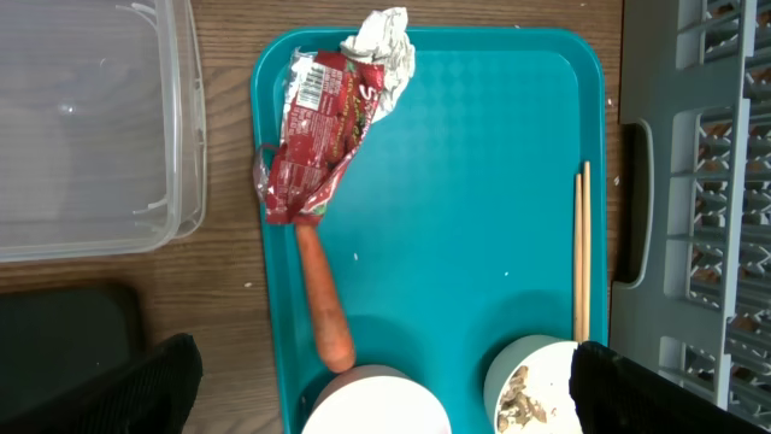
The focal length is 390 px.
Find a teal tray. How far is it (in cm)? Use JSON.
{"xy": [451, 215], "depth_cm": 34.5}
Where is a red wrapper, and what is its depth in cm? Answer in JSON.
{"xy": [328, 119], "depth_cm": 29.4}
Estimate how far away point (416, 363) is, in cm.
35.0
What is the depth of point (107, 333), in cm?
28.2
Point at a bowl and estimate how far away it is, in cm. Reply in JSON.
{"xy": [374, 402], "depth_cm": 29.8}
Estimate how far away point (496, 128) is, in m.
0.347
